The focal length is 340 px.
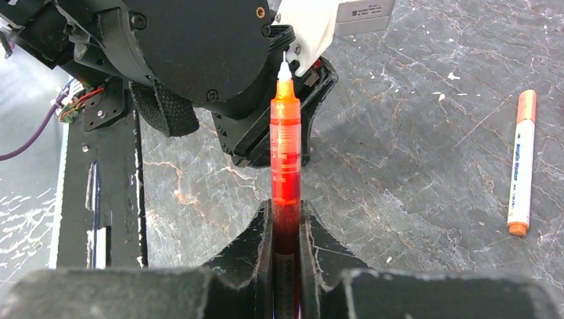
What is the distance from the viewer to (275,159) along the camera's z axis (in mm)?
109

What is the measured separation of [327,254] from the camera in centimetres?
8.5

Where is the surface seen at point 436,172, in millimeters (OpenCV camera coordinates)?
(130, 11, 280)

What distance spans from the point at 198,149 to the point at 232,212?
0.098 m

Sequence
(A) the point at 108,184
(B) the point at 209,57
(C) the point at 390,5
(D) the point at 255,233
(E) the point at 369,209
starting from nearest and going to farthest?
(D) the point at 255,233 → (B) the point at 209,57 → (C) the point at 390,5 → (E) the point at 369,209 → (A) the point at 108,184

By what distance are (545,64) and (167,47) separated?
320 mm

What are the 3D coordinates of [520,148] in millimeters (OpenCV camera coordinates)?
(186, -8, 256)

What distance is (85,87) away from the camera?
510 millimetres

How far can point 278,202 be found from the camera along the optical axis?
0.365 ft

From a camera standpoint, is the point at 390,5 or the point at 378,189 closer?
the point at 390,5

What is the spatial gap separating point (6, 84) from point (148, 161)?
45.1 centimetres

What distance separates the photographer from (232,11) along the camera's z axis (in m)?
0.131

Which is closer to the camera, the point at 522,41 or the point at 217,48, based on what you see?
the point at 217,48

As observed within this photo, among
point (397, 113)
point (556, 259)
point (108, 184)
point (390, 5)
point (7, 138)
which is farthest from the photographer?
point (7, 138)

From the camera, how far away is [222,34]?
0.132 meters

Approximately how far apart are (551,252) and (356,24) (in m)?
0.204

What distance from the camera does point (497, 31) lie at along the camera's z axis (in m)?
0.321

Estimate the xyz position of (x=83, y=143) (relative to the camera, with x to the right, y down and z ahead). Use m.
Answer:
(-0.273, -0.022, 0.472)

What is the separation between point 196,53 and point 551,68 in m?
0.310

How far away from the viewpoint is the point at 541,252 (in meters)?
0.227

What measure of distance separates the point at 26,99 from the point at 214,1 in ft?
2.064

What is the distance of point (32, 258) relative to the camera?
0.407 metres

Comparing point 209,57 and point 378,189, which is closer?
point 209,57
